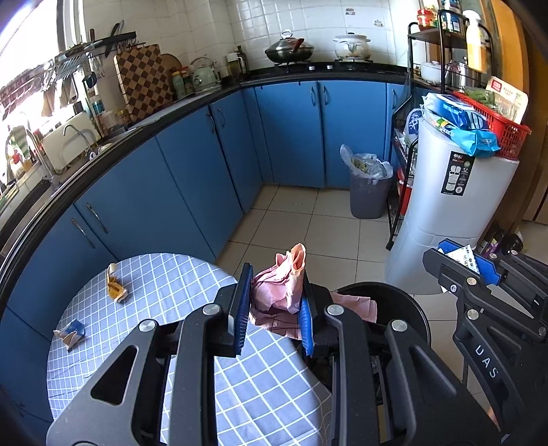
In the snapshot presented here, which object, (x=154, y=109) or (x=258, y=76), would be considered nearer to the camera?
(x=154, y=109)

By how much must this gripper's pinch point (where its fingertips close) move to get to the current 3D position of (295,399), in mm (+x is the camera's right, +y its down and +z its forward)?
(25, 170, 48)

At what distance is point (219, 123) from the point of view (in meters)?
0.96

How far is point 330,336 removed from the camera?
2.62 inches

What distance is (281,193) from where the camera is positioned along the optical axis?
151.1 cm

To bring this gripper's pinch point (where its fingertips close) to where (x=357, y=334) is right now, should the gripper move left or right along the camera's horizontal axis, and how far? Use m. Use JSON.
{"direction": "right", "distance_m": 0.029}

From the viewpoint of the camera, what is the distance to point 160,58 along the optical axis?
0.83 m

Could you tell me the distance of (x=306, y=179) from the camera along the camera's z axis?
1.43 metres

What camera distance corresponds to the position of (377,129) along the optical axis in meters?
1.02

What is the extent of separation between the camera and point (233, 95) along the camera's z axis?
1032 millimetres

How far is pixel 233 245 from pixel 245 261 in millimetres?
153

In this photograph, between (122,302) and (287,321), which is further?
(122,302)

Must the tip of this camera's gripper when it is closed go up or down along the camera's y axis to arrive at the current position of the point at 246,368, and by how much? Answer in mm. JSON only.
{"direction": "down", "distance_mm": 148}

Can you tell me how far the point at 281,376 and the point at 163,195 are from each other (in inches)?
28.39

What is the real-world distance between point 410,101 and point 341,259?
902 mm

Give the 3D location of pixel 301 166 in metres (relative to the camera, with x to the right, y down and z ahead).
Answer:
(0.186, -0.359, 1.363)

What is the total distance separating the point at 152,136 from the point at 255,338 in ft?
2.35

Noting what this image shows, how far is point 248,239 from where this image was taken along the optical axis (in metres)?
1.23

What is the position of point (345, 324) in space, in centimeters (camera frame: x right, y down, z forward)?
(2.6, 3.8, 6.8)

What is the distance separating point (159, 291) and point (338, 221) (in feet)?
3.55

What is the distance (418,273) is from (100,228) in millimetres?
1145

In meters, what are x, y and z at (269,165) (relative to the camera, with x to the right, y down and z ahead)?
(-0.026, -0.386, 1.439)

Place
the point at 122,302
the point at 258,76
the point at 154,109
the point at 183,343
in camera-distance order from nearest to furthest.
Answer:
the point at 183,343 < the point at 122,302 < the point at 154,109 < the point at 258,76

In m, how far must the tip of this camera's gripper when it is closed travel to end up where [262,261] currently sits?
0.99

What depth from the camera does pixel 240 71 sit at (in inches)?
51.14

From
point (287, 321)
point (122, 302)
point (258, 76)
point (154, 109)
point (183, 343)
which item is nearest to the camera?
point (183, 343)

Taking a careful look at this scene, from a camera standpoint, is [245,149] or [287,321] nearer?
[287,321]
